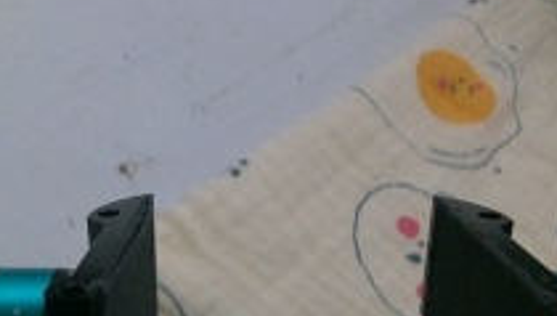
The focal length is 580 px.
Can you tell how far the spot at x=399, y=197 is from the camera?
a: 8.2 inches
b: 5.1 inches
c: 13.4 inches
d: 3.1 inches
Answer: a
Compare the depth of the spot at x=263, y=205 and the cloth near x=470, y=160; which is closer to the camera?
a: the spot at x=263, y=205
b: the cloth near x=470, y=160
Answer: a
Let me know the depth of the spot at x=57, y=163.
a: 7.6 inches
b: 26.2 inches
c: 14.1 inches
d: 48.7 inches
Answer: a
Range to the spot at x=370, y=134?
a: 15.0 inches
b: 8.6 inches
Answer: b
I need to know if the spot at x=279, y=312 is closer than 4 inches to the camera.
a: No
b: Yes
Answer: a
what is distance between the cloth near x=470, y=160 and the spot at x=279, y=312
a: 4.1 inches
b: 2.0 inches
Answer: a
Which lies at a shorter distance from the camera: the spot at x=258, y=46 or the spot at x=303, y=139?
a: the spot at x=303, y=139
b: the spot at x=258, y=46
Answer: a
